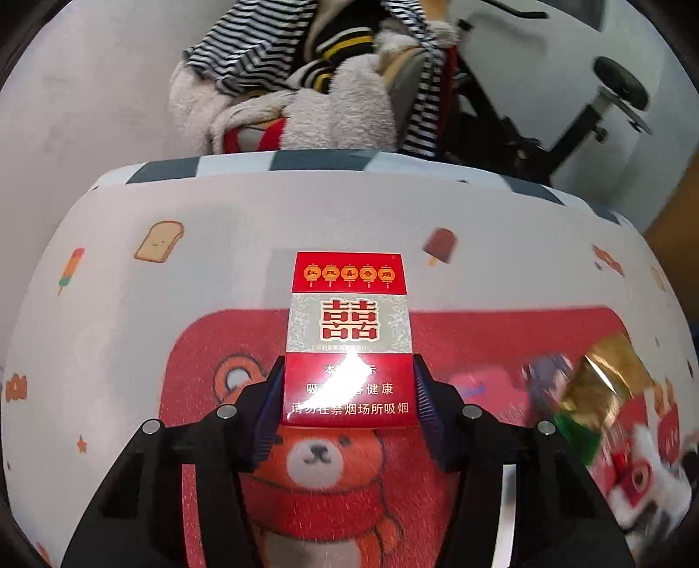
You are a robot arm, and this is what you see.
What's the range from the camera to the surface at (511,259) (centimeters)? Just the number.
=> 19
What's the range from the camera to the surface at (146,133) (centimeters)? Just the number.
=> 49
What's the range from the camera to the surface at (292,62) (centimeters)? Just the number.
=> 37
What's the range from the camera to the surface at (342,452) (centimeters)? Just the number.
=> 11
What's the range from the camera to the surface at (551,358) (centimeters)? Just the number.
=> 13
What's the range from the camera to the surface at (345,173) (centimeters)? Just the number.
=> 23
